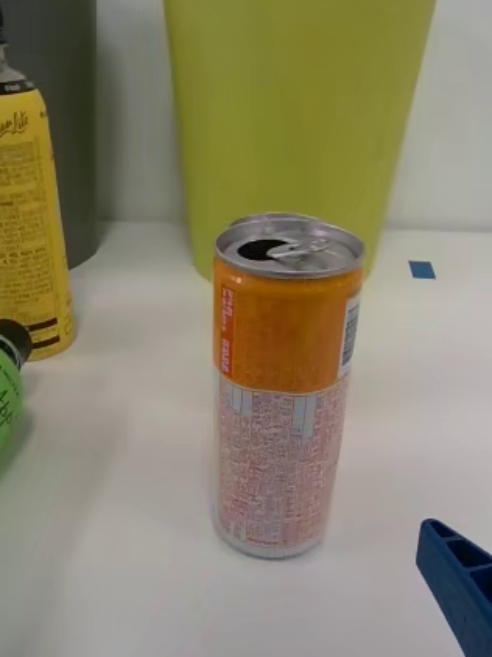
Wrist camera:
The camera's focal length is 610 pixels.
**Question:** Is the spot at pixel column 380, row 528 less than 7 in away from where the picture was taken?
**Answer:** no

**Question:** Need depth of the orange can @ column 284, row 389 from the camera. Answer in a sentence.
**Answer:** Looking through the camera, the orange can @ column 284, row 389 is about 21.3 cm away.

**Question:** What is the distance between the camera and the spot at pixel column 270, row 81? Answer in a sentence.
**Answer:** The spot at pixel column 270, row 81 is at a depth of 40.4 cm.

